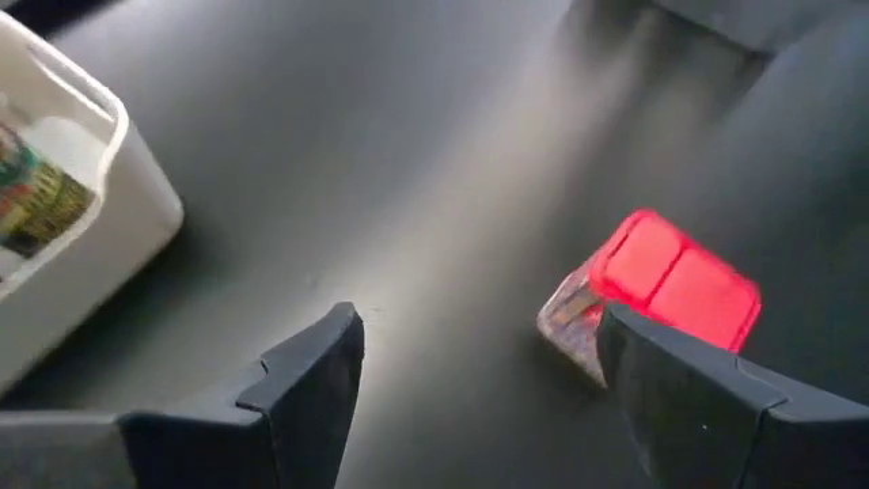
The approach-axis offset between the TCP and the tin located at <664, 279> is 7.7 cm.
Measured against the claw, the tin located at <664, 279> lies right.
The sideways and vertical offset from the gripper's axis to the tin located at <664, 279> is 8.7 cm to the right and 2.1 cm down.
